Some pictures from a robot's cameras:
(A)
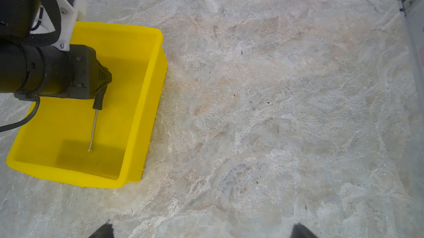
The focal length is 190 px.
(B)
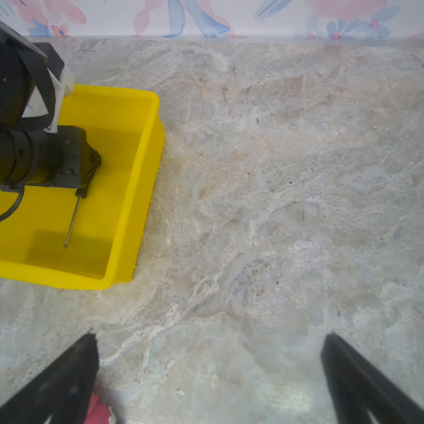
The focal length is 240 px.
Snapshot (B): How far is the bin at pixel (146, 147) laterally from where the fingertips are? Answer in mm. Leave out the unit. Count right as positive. -78
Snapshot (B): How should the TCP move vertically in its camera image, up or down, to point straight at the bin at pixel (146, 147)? up
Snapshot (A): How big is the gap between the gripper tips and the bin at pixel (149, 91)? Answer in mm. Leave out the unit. 233
